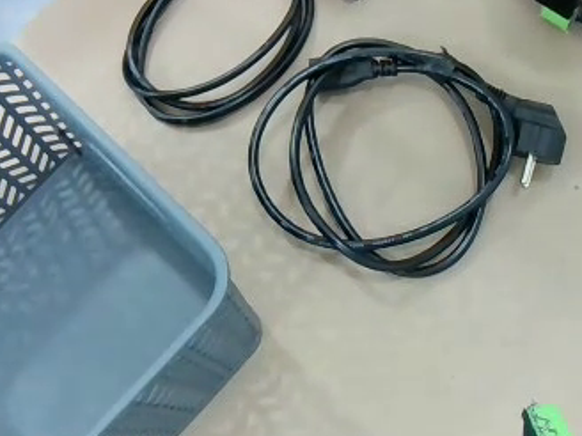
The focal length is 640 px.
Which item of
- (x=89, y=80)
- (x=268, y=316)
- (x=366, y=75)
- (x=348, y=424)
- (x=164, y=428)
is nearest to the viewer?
(x=164, y=428)

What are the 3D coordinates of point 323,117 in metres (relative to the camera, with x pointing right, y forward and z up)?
(0.022, 0.436, 0.069)

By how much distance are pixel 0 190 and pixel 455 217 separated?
0.308 meters

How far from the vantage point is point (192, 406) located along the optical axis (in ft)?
1.163

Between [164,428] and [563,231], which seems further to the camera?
[563,231]

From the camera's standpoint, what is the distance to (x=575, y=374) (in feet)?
1.157

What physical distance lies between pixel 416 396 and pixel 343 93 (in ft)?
0.689

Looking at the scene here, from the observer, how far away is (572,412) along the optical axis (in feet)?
1.134

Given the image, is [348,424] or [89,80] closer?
[348,424]

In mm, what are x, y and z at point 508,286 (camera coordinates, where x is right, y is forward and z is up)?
(133, 378, -42)

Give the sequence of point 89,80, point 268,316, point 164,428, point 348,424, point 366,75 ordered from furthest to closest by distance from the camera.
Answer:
point 89,80
point 366,75
point 268,316
point 348,424
point 164,428

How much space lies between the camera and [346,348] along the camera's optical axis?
15.04 inches

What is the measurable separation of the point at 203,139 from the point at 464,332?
220 mm

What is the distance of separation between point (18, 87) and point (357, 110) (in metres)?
0.224

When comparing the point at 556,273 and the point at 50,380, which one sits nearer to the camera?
the point at 556,273

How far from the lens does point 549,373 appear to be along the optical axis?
356 millimetres

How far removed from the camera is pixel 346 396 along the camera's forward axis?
0.372 metres

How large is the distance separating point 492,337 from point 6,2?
1734mm

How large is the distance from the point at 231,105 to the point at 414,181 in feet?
0.452

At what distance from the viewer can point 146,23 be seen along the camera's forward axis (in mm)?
482

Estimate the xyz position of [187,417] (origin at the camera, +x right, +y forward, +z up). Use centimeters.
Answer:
(-6.2, 36.2, -11.6)

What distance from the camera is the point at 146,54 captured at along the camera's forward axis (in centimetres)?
48.1

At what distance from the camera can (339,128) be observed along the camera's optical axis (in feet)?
1.416
